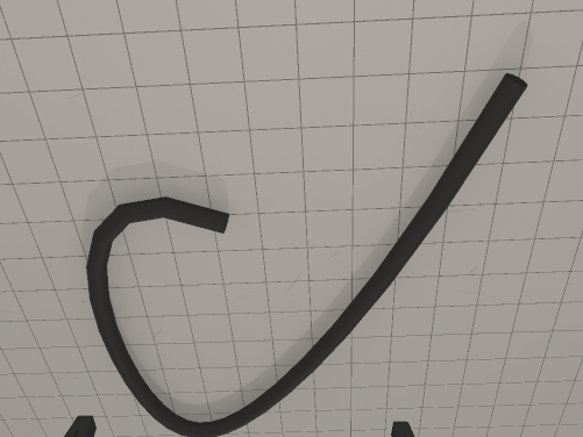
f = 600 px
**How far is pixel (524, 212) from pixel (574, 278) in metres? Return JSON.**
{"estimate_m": 0.036}

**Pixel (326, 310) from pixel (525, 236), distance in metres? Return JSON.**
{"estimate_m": 0.071}

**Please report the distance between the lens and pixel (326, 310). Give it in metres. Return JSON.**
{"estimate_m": 0.214}

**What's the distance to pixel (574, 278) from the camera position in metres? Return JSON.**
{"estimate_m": 0.204}

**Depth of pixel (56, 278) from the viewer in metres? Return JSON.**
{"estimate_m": 0.205}

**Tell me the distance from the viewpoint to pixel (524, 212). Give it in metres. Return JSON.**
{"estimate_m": 0.187}

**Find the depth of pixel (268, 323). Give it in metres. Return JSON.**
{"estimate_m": 0.218}

